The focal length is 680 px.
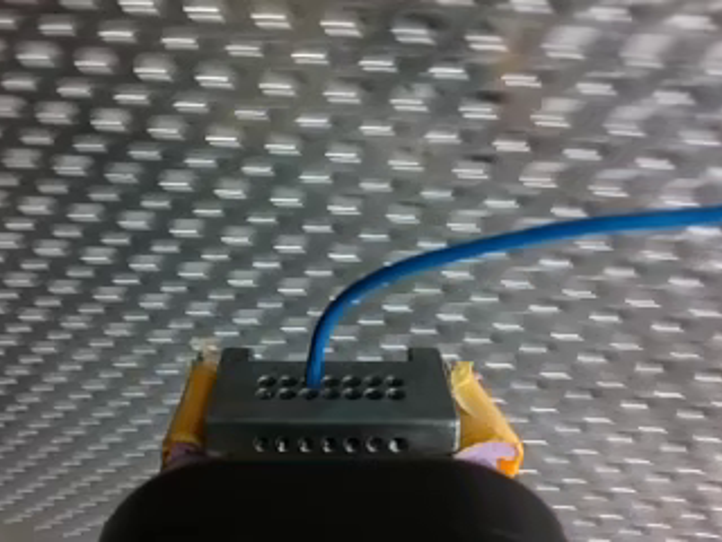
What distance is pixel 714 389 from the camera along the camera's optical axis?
0.250 m

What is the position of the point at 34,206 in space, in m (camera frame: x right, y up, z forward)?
(-0.124, 0.024, 0.253)

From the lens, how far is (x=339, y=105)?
0.679 feet

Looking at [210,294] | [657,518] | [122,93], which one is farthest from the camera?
[657,518]

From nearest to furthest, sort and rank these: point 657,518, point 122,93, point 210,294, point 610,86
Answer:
point 610,86, point 122,93, point 210,294, point 657,518

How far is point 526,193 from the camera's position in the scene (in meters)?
0.215

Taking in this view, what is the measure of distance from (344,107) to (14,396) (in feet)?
0.785

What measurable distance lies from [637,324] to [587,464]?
0.256ft

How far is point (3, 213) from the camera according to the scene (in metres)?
0.258

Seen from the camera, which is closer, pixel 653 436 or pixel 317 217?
pixel 317 217

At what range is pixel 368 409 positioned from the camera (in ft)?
0.357

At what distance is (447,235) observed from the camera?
0.753 ft

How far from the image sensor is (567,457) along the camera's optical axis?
0.938 feet

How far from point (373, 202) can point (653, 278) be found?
0.093 meters

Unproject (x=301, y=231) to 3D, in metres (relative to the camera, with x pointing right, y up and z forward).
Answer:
(-0.021, 0.014, 0.239)

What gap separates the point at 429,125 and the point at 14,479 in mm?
331

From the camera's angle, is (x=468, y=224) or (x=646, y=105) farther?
(x=468, y=224)

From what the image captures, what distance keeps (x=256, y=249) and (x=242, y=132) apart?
4.7cm

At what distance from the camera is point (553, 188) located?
0.213 meters

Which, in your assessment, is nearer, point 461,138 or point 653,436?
point 461,138

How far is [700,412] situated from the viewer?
0.258 m

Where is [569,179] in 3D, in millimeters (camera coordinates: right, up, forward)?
(63, 27, 210)

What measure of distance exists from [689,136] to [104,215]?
7.65 inches
